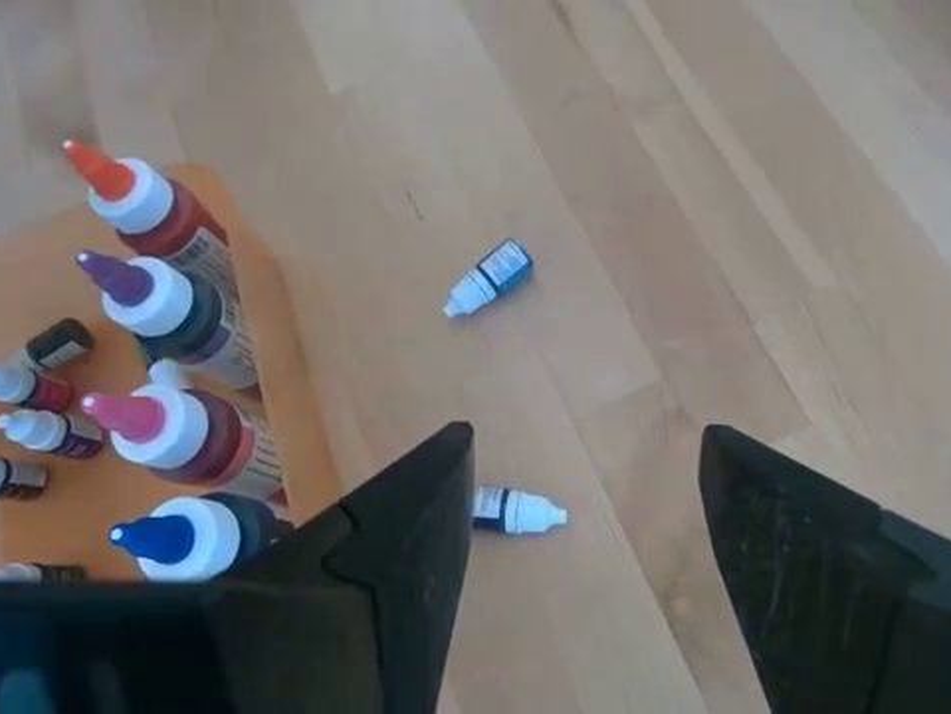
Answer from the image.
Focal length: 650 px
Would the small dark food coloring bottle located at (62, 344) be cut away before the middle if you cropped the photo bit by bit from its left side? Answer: yes
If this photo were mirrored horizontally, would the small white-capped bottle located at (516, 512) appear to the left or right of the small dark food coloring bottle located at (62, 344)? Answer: left
